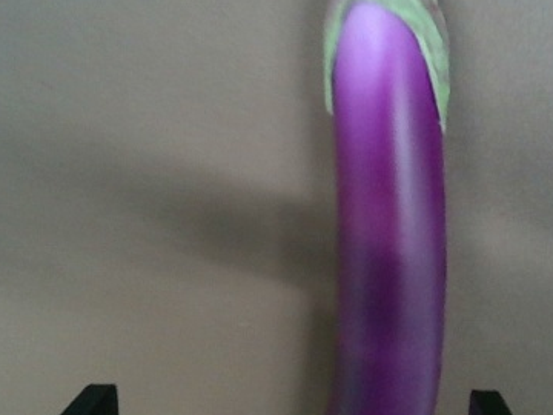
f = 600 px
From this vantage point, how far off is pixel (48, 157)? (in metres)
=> 0.232 metres.
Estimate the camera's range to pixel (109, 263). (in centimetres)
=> Its depth is about 24.4 centimetres.
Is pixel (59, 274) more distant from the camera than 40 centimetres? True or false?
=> false
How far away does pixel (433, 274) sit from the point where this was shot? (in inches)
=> Roughly 7.4 inches.
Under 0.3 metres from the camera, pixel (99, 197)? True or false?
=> true
